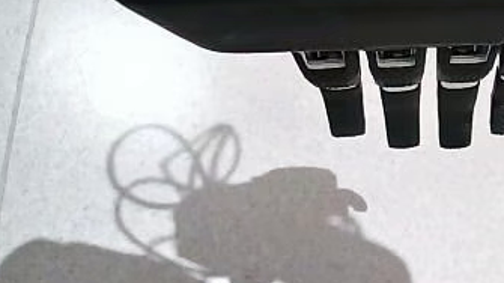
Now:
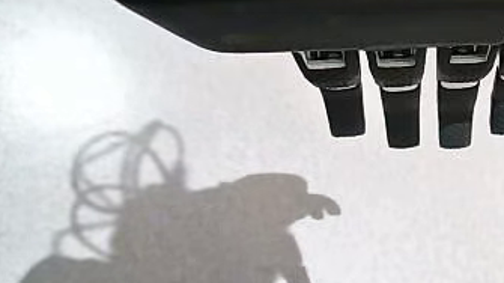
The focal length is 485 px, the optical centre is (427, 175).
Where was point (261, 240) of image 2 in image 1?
[335, 237]
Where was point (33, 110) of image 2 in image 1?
[128, 87]
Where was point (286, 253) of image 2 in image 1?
[360, 253]
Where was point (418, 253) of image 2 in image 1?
[494, 267]
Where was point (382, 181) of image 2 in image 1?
[461, 187]
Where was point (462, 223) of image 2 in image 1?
out of view
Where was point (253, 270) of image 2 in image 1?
[326, 267]
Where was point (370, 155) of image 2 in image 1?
[451, 159]
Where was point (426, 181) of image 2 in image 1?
out of view
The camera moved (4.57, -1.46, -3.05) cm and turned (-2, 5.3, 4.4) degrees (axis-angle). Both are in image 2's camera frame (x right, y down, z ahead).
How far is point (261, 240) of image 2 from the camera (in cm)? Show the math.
Match in image 1: (335, 237)
Lens distortion: small
Corrected for the turn = (335, 237) rotated by (2, -5.3, -4.4) degrees = (293, 230)
Disparity in x = 293 - 261 = 32 px
Pixels from centre = 293 - 427 = -134 px
Depth = (focal length * move right - pixels from centre * move ahead) / disparity = (485 * 4.57 - (-134) * (-3.05)) / 32 = (2216.45 - 408.7) / 32 = 1807.75 / 32 = 56.5 cm
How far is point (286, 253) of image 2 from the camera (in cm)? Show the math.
Match in image 1: (360, 253)
Lens distortion: small
Corrected for the turn = (360, 253) rotated by (2, -5.3, -4.4) degrees = (320, 244)
Disparity in x = 320 - 286 = 34 px
Pixels from centre = 320 - 427 = -107 px
Depth = (focal length * move right - pixels from centre * move ahead) / disparity = (485 * 4.57 - (-107) * (-3.05)) / 34 = (2216.45 - 326.35) / 34 = 1890.1 / 34 = 55.6 cm
